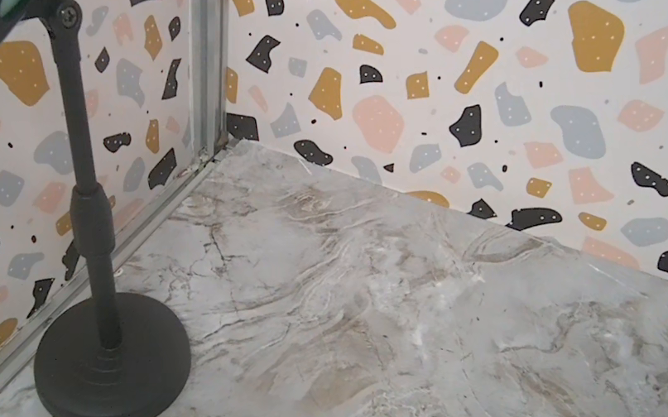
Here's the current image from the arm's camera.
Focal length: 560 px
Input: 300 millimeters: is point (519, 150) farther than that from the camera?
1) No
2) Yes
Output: 2
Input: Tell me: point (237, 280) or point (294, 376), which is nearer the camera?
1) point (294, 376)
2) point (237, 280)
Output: 1
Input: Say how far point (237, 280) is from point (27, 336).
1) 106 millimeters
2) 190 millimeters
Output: 2
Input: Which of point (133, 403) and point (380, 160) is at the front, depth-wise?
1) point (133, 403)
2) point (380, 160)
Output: 1
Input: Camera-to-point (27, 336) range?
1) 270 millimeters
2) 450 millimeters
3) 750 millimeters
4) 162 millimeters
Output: 2
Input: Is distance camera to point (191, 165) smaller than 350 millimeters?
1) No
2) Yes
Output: 1
